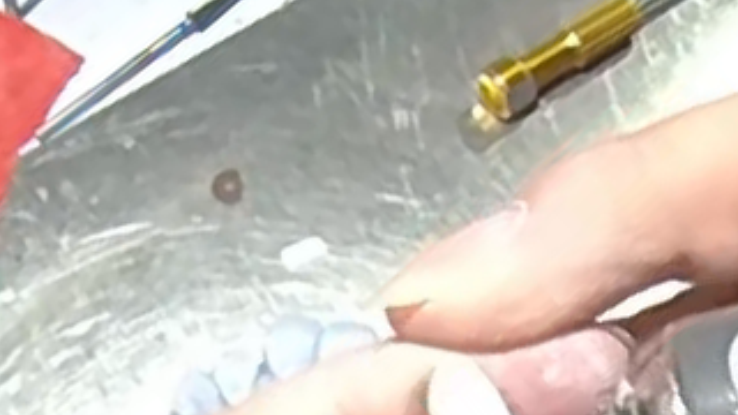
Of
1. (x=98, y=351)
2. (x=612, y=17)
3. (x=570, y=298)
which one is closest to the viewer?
(x=570, y=298)

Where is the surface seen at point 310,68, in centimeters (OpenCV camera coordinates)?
(-1.1, -2.6, 27.1)

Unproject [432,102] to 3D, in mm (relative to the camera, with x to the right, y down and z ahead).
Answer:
(12, -20, 267)

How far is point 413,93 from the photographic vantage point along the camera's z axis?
268 mm

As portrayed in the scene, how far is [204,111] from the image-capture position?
0.872 ft

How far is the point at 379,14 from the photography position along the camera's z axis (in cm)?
27.6

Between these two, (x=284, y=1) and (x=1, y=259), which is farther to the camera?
(x=284, y=1)

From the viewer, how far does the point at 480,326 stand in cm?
13.0

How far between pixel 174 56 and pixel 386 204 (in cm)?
5.1

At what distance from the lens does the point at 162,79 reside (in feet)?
0.881

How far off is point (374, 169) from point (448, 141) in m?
0.015

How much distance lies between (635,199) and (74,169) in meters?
0.147

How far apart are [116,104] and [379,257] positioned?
0.192ft

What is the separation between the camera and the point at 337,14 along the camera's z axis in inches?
10.89

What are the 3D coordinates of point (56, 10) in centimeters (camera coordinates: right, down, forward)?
(-6.2, -3.9, 27.8)

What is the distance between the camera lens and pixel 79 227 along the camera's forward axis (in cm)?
25.3

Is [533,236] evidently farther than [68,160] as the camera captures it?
No

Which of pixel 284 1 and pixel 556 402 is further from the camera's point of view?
pixel 284 1

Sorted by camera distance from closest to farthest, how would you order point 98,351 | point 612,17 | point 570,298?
point 570,298
point 98,351
point 612,17

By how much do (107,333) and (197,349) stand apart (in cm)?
1.6

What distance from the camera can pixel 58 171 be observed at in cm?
25.9

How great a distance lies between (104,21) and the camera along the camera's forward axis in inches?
10.87
